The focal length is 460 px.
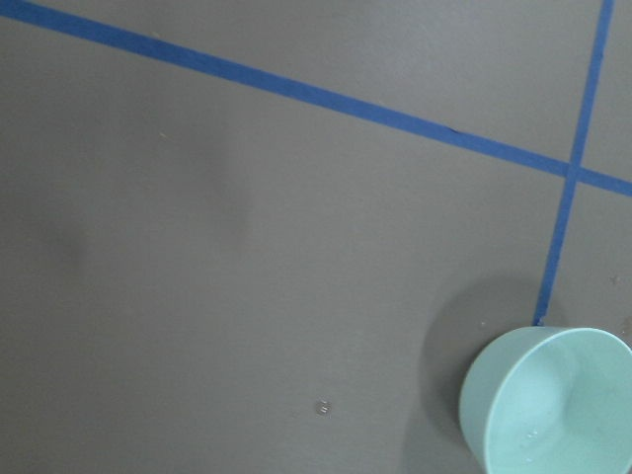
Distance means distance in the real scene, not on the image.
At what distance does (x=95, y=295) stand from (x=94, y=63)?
0.377 feet

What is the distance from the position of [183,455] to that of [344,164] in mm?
185

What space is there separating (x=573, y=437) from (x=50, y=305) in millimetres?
330

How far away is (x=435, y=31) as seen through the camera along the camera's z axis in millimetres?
271

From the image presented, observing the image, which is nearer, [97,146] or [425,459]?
[97,146]

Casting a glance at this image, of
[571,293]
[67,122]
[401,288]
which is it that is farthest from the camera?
[571,293]

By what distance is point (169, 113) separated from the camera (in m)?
0.235

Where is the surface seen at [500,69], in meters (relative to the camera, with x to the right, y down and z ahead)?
(0.115, -0.105, 0.285)

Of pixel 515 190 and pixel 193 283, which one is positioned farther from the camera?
pixel 515 190

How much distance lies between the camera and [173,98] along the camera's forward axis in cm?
23.5

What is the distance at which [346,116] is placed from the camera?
0.261m

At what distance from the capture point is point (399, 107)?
0.882 ft

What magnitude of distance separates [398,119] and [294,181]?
0.072 m

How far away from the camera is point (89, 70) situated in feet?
0.732

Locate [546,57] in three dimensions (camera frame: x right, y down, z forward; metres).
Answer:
(0.148, -0.116, 0.293)

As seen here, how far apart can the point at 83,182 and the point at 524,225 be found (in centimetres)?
26.3

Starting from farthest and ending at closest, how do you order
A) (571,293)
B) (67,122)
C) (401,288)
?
1. (571,293)
2. (401,288)
3. (67,122)

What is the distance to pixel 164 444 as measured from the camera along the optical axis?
0.814 feet

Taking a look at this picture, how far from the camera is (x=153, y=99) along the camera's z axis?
23.2 cm

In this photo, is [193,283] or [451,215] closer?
[193,283]

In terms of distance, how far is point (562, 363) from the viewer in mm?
309

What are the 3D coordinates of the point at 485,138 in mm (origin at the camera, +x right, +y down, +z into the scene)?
(106, -63, 286)

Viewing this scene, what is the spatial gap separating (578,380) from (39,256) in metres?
0.336
